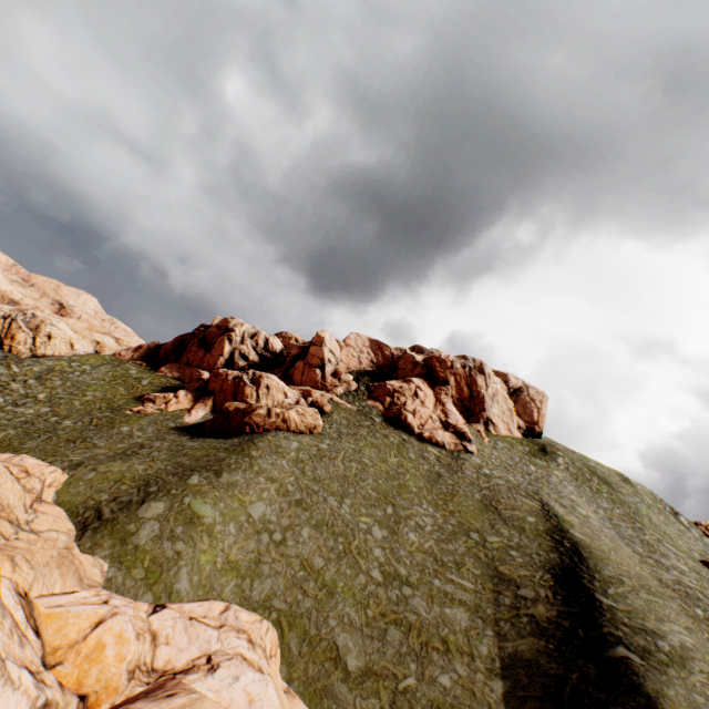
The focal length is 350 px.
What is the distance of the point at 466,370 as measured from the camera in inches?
2142

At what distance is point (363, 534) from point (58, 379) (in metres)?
39.0

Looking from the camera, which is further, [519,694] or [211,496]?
[211,496]

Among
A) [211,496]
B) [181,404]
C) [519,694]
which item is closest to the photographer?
[519,694]

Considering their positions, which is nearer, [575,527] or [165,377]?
[575,527]

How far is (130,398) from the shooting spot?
40.8 metres

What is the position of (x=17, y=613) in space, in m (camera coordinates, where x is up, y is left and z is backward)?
(-6.08, 7.92, -8.33)

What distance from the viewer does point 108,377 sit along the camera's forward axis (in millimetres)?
44469

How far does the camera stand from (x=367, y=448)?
1468 inches

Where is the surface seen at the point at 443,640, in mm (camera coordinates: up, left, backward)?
(-15134, -4713, -18734)

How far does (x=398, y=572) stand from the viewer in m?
23.1

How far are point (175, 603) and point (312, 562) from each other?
8.17 meters

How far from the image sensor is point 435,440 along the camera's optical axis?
43.8 m

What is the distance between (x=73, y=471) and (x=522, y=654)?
92.7 feet

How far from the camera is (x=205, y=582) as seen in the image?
1814 cm

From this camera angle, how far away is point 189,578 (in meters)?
17.8

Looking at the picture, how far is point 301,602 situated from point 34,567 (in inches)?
504

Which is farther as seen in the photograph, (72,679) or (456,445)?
(456,445)

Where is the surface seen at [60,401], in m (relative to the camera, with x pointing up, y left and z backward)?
(-4.79, 29.95, -36.09)

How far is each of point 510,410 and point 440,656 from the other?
45.5 m

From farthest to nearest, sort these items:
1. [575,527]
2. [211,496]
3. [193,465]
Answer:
[575,527] → [193,465] → [211,496]

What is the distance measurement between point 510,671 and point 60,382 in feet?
158

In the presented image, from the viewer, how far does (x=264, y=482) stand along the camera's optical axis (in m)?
26.4
